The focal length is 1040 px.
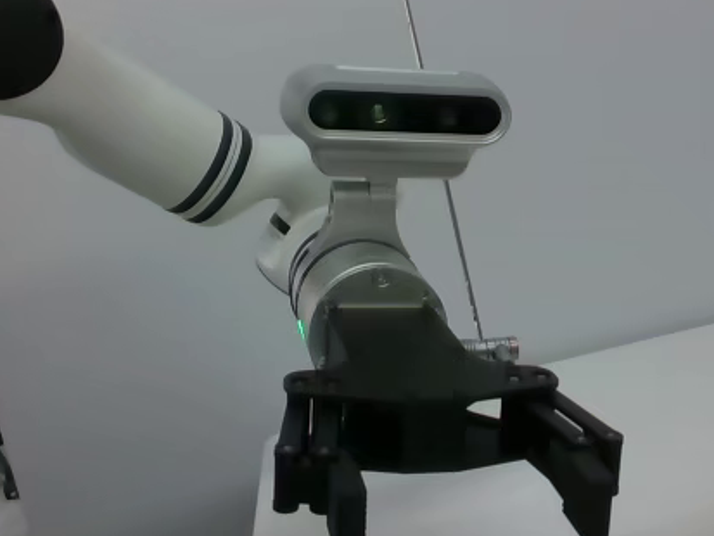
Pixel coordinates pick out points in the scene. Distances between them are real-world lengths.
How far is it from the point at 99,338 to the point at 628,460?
1.428 feet

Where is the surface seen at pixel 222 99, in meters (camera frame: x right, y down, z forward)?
(-0.108, -0.135, 0.840)

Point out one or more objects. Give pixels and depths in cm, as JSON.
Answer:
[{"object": "pale wall", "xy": [640, 16], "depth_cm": 85.1}, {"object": "white table", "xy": [675, 500], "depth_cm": 55.8}]

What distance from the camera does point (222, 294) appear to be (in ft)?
2.80

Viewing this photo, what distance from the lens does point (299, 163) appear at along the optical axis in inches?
22.54

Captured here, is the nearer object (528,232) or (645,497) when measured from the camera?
(645,497)

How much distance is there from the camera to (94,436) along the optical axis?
0.86 metres

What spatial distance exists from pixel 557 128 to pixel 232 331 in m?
0.31

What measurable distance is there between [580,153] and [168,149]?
1.457 ft

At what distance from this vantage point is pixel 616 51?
0.85 meters

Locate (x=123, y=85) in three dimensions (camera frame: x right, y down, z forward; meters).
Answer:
(-0.110, -0.086, 0.497)

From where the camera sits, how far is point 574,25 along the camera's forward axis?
84.8cm

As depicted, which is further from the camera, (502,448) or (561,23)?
(561,23)

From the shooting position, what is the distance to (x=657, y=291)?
870 mm

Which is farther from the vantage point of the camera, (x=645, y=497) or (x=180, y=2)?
(x=180, y=2)

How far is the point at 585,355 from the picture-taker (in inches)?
33.90

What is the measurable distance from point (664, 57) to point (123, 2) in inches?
17.32

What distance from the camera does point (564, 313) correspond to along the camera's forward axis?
872 mm
